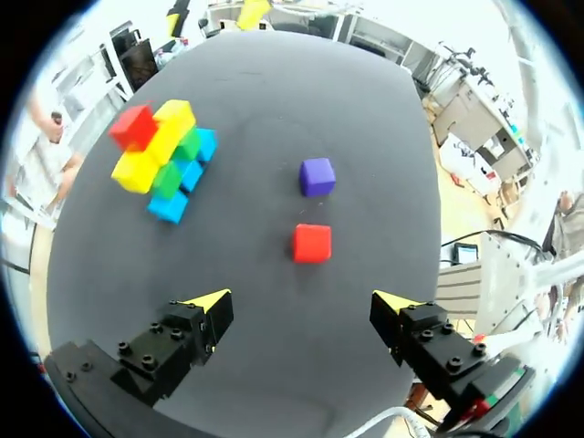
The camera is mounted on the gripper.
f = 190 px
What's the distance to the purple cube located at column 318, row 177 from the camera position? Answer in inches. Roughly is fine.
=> 8 in
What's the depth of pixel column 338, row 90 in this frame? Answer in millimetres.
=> 297 mm
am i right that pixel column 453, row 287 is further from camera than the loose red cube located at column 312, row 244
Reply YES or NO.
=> YES
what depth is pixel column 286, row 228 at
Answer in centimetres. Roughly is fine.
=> 20 cm
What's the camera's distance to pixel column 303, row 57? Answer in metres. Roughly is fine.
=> 0.33 m
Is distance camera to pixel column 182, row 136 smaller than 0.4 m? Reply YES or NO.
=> YES
